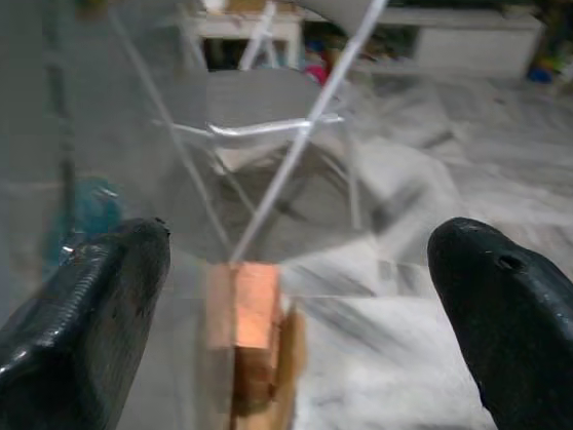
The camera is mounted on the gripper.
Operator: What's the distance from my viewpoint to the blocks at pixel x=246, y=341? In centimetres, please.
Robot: 72.9 cm or so.
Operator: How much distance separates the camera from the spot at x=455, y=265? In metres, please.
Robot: Looks like 0.091 m.
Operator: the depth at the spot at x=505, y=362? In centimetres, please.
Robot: That's 7.3 cm.
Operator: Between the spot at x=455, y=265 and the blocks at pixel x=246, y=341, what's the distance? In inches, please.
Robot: Around 26.8 in, point to point.
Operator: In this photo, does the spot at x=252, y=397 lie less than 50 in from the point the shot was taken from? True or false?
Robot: True
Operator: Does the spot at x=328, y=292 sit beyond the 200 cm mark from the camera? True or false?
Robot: False
